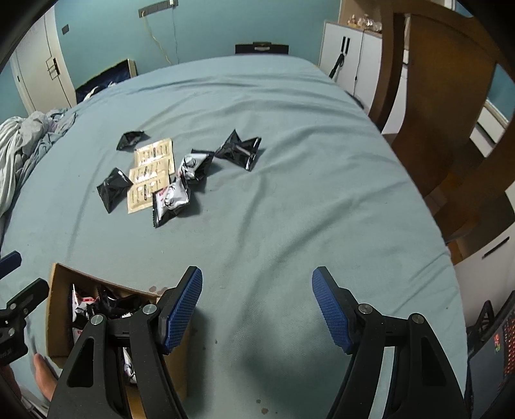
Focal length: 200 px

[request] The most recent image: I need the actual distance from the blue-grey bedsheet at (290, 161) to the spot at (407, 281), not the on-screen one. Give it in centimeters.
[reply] 25.5 centimetres
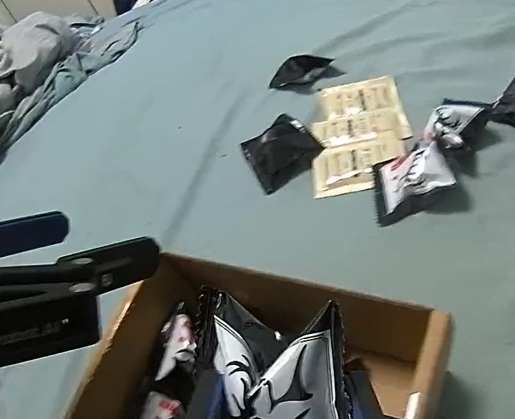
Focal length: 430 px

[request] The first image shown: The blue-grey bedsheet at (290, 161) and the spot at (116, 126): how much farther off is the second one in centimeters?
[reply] 8.3 centimetres
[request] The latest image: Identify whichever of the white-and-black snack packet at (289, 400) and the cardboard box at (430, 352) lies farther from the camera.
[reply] the cardboard box
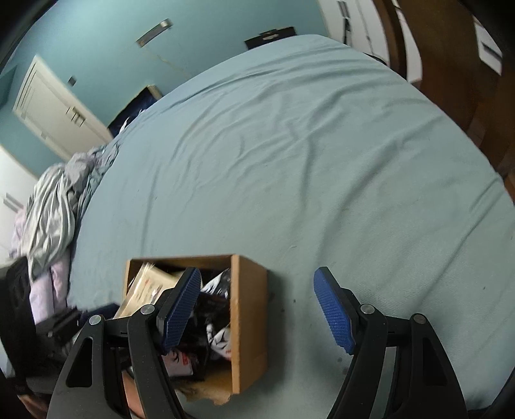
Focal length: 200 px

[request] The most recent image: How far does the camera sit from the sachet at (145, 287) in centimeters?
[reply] 18.1 centimetres
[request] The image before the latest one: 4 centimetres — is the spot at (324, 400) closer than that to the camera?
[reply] no
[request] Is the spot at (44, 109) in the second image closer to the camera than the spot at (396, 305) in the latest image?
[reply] no
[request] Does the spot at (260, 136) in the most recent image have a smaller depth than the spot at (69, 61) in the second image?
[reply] yes
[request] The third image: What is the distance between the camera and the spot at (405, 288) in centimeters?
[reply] 15.5 centimetres
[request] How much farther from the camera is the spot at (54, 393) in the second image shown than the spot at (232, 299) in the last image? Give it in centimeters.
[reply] 15.2 centimetres
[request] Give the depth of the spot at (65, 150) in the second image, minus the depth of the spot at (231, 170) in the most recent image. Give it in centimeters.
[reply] 27.8 centimetres
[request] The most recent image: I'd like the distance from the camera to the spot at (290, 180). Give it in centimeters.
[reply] 27.0 centimetres
